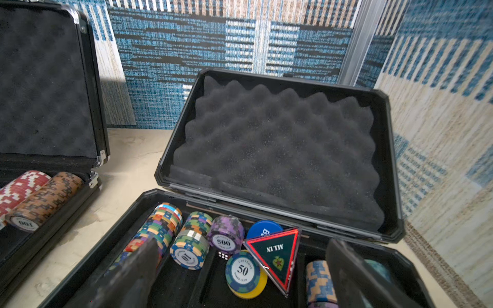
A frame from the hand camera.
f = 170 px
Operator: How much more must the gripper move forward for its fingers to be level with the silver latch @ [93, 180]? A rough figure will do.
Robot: Close to 16 cm.
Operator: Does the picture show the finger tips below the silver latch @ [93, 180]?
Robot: Yes.
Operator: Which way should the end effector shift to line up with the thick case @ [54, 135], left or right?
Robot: Left for the thick case @ [54, 135].
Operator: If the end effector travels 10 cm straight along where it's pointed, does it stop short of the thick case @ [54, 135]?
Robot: yes
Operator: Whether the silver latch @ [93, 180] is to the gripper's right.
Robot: no
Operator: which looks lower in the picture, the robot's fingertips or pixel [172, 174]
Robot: The robot's fingertips are lower in the picture.
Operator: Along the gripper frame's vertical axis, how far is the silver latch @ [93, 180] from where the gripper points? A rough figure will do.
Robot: It's 7 cm down in the gripper's frame.
